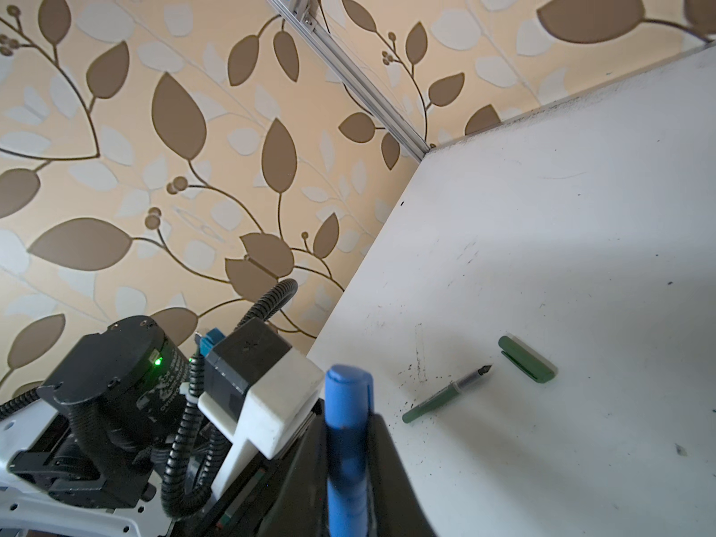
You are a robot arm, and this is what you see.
Measured from the camera, the farther of the green pen at (x=446, y=394) and the green cap at (x=527, y=359) is the green pen.
Looking at pixel (x=127, y=217) and pixel (x=571, y=412), the one further back is pixel (x=127, y=217).
Along the camera's viewing axis, pixel (x=675, y=61) is 371 millimetres out.
The range from the camera to pixel (x=602, y=194) is 333 millimetres.
The difference in camera distance, pixel (x=678, y=428) minus pixel (x=75, y=367), is 32 millimetres.
Taking depth into account, the green cap at (x=527, y=359) and the green pen at (x=446, y=394) are 93 millimetres apart.
In camera coordinates, pixel (x=180, y=304) has a depth of 628 millimetres.
